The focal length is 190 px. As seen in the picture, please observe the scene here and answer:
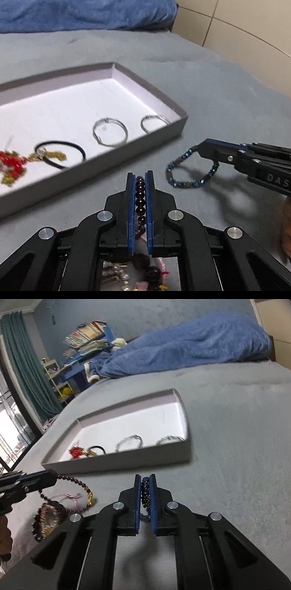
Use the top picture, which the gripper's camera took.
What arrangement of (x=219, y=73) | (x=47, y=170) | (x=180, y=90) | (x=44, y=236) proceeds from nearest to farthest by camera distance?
(x=44, y=236) < (x=47, y=170) < (x=180, y=90) < (x=219, y=73)

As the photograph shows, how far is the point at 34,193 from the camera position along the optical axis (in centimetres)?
14.0

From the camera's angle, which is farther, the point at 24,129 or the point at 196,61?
the point at 196,61

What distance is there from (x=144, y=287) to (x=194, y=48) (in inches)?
35.34

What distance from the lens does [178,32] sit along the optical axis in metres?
1.54

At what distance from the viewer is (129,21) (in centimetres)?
78.9

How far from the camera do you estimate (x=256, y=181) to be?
138 mm

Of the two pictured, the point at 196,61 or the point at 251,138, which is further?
the point at 196,61

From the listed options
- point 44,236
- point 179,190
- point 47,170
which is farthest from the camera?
point 179,190

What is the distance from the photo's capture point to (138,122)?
27.7 centimetres

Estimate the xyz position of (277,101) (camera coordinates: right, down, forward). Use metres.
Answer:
(0.470, -0.146, 0.542)

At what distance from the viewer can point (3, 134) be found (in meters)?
0.20

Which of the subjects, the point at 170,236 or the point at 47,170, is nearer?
the point at 170,236

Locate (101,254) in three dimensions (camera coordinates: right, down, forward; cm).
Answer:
(-1.8, 4.5, 6.7)

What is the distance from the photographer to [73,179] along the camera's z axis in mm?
168

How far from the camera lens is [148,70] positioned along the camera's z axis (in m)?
0.46

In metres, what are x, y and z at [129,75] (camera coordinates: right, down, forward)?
(-0.030, -0.127, 0.327)

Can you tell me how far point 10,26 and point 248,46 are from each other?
57.05 inches

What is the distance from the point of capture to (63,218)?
0.15m

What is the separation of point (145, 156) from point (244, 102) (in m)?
0.36

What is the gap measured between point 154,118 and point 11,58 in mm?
409

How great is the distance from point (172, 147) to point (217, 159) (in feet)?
0.27

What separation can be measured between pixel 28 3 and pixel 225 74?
35.40 inches
